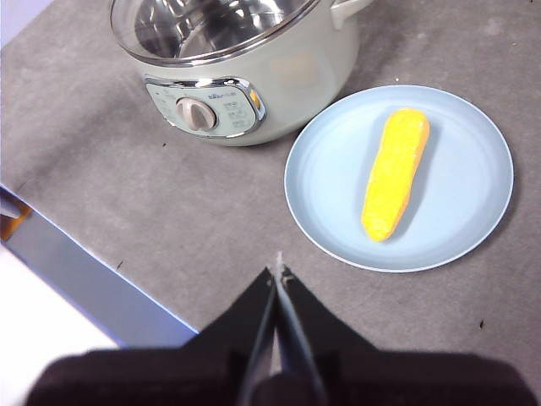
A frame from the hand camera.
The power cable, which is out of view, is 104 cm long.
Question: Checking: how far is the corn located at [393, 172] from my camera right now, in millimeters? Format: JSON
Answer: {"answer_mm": 335}

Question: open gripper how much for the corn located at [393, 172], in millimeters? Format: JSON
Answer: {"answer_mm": 37}

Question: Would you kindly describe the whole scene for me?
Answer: A gray tabletop holds a light-colored electric pot with a control knob on its front, next to a blue plate with a long yellow item on it. The dark jaws of a gripper reach in from the bottom of the photo.

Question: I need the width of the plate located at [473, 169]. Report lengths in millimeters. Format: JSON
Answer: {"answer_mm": 199}

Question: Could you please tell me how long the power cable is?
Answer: 104 cm

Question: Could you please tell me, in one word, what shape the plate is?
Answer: Round

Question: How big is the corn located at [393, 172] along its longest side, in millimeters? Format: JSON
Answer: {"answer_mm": 130}

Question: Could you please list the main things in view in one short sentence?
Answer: I can see an electric pot, a plate, a yellow corn-like item, a gray tabletop and a gripper.

